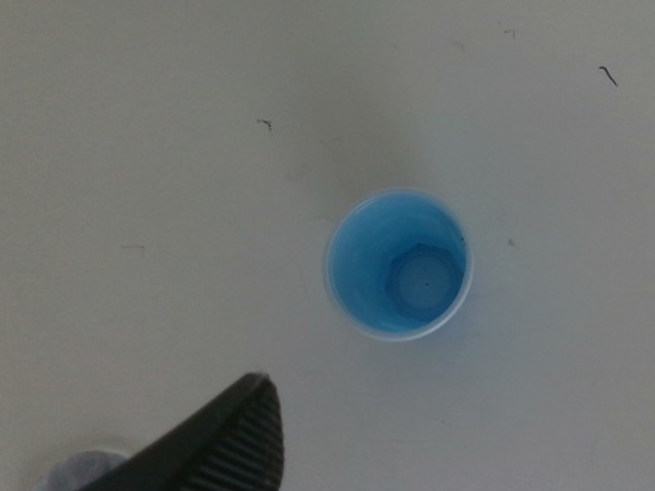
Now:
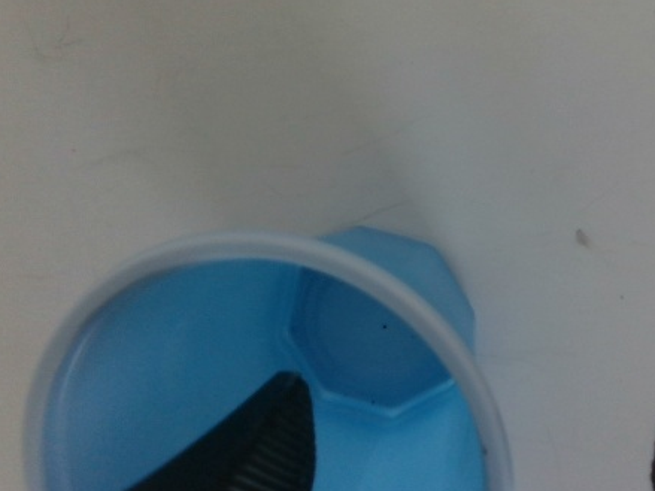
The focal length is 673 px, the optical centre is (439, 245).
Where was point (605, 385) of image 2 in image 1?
[522, 307]
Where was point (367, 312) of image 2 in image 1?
[420, 277]
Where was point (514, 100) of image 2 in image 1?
[481, 191]
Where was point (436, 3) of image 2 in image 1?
[450, 156]
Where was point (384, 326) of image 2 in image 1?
[426, 283]
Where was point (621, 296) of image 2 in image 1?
[527, 267]
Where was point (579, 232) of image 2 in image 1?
[509, 241]
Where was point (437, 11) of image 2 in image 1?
[451, 159]
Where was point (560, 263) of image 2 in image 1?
[501, 254]
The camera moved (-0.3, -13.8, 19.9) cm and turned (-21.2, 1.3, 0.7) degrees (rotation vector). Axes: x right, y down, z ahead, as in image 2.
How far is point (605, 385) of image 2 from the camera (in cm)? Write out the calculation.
Match in image 1: (522, 307)
Lens distortion: small
Corrected for the turn = (522, 307) rotated by (21.2, -1.3, -0.7) degrees = (508, 52)
Parallax in y = 52 - 385 = -333 px
Pixels from centre = 52 - 245 = -193 px
Depth = (focal length × move down - pixels from centre × move ahead) / parallax = (673 × (-13.8) - (-193) × 19.9) / (-333) = (-9287.4 - (-3840.7)) / (-333) = -5446.7 / (-333) = 16.4 cm
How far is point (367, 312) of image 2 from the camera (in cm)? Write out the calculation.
Match in image 1: (420, 277)
Lens distortion: small
Corrected for the turn = (420, 277) rotated by (21.2, -1.3, -0.7) degrees = (402, 20)
Parallax in y = 20 - 312 = -292 px
Pixels from centre = 20 - 245 = -225 px
Depth = (focal length × move down - pixels from centre × move ahead) / parallax = (673 × (-13.8) - (-225) × 19.9) / (-292) = (-9287.4 - (-4477.5)) / (-292) = -4809.9 / (-292) = 16.5 cm
